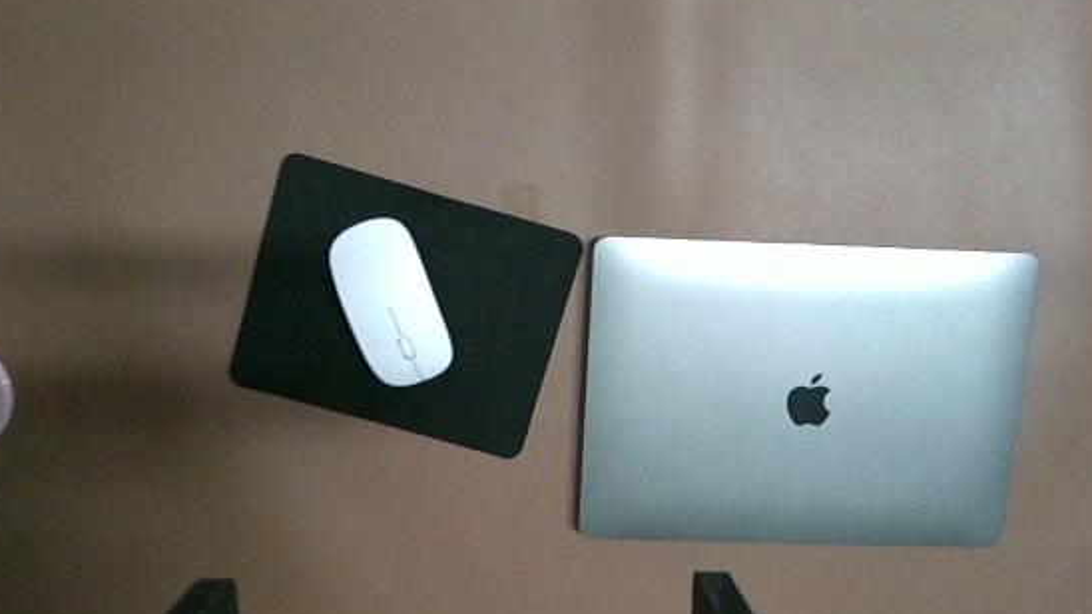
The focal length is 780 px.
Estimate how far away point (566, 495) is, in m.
0.543
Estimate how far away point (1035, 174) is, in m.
0.516
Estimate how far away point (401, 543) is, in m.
0.547
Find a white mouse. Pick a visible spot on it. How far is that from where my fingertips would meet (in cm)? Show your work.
Where the fingertips would meet: at (469, 591), depth: about 16.4 cm
White mouse: at (377, 270), depth: about 50.0 cm
Forward = object depth - fingertip depth = 50.0 - 16.4 = 33.6 cm
Right of the fingertips: about -8.1 cm
Down from the fingertips: about -8.1 cm
Straight-line distance = sqrt(forward^2 + right^2 + down^2) = sqrt(33.6^2 + (-8.1)^2 + (-8.1)^2) = 35.5 cm
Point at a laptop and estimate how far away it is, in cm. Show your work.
Pixel: (788, 391)
Opposite edges: (586, 386), (1020, 403)
Span in pixels = sqrt((1020 - 586)^2 + (403 - 386)^2) = 434 px
True span: about 30.4 cm
Depth = focal length * true span / span in pixels = 780 * 30.4 / 434 = 54.6 cm
